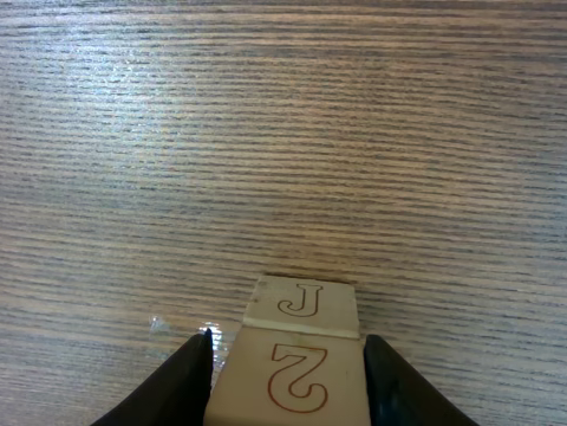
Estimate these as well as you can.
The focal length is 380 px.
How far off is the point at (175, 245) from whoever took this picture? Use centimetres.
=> approximately 12.8 centimetres
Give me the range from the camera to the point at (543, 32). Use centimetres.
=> approximately 9.9 centimetres
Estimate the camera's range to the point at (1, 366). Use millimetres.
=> approximately 150 millimetres
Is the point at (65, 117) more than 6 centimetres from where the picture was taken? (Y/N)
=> Y
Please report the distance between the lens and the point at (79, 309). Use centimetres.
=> approximately 13.9 centimetres
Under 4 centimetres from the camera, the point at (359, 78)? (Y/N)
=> N
